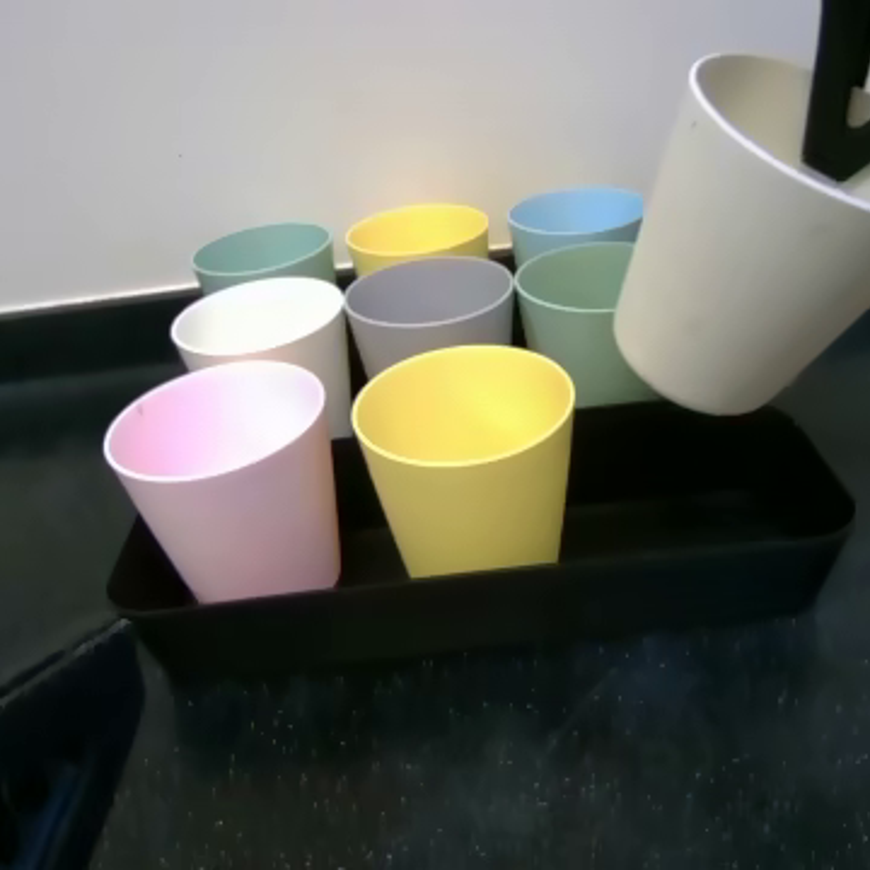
Prompt: Does the yellow plastic cup at pixel [465, 412] measure more than 10cm in width?
[A] Yes [B] No
Response: B

Prompt: Would a robot that picked up the white cup at pixel [774, 250] and carried it to the grey cup at pixel [431, 303] need to move it farther from the camera or closer to the camera?
[A] farther [B] closer
Response: A

Prompt: i need to know: does the white cup at pixel [774, 250] go farther from the camera or closer to the camera when it's moved to the light blue cup at pixel [615, 209]?
[A] closer [B] farther
Response: B

Prompt: The white cup at pixel [774, 250] doesn't move, so does the pale green cup at pixel [566, 279] have to travel farther from the camera or closer to the camera to get to it?
[A] farther [B] closer
Response: B

Prompt: For reaching the yellow plastic cup at pixel [465, 412], does the light blue cup at pixel [615, 209] go up or down in the picture?
[A] down [B] up
Response: A

Prompt: In the camera's frame, what displacement brings the grey cup at pixel [431, 303] to where the yellow plastic cup at pixel [465, 412] is? Give left/right, up/down and forward/back.
[A] right: 1.7cm, up: 5.5cm, back: 8.1cm [B] right: 1.7cm, down: 5.5cm, back: 8.1cm
Response: B

Prompt: On screen, relative to the white cup at pixel [774, 250], is the yellow plastic cup at pixel [465, 412] up or down?
[A] up [B] down
Response: B

Prompt: In the photo, is the grey cup at pixel [431, 303] further right or further left than the white cup at pixel [774, 250]?
[A] right [B] left
Response: B

